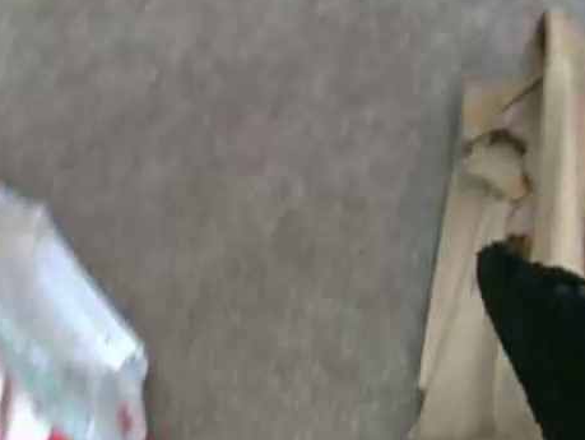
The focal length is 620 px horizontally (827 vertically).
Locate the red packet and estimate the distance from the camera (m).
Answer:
[36, 421], 0.185 m

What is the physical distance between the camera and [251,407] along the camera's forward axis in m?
0.25

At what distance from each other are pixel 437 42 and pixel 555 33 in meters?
0.08

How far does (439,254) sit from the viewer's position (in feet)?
0.94

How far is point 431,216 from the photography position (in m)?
0.29

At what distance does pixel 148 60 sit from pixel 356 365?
0.14 m

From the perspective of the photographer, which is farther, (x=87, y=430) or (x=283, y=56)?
(x=283, y=56)

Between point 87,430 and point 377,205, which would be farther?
point 377,205

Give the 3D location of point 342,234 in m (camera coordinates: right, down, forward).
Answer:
(0.020, 0.005, 0.278)

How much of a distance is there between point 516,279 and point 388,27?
0.21 metres

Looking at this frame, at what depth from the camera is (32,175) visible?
249mm

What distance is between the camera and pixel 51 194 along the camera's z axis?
0.818 ft

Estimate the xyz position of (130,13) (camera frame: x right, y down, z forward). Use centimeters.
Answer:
(-7.5, -7.2, 28.2)

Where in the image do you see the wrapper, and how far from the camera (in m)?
(547,190), 0.236 m

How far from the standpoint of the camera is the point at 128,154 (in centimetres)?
26.3

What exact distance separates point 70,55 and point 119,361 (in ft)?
0.38

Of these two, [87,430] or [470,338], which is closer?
[87,430]

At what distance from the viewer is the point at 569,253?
0.23 metres

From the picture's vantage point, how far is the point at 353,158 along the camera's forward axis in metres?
0.29
